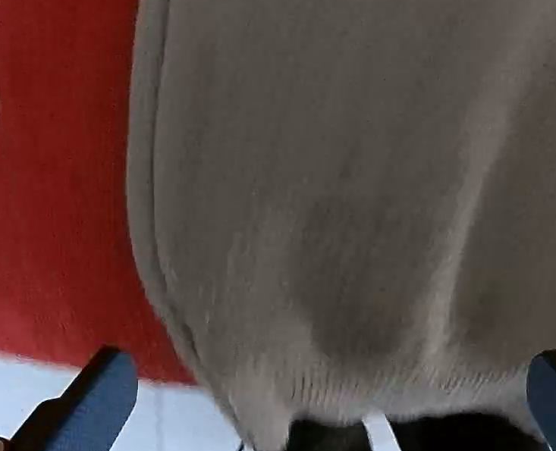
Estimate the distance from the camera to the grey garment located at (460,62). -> Somewhere near 11.5 cm.
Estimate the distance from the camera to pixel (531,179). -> Depth: 13.6 cm.
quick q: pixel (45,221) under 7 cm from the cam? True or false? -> False.
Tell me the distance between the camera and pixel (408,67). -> Around 11.6 cm.
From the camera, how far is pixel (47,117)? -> Estimated at 12.3 cm.
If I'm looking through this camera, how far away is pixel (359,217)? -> The camera is 13.1 cm from pixel (359,217).
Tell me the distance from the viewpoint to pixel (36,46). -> 11.7 cm.
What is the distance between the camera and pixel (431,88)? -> Around 11.8 cm.
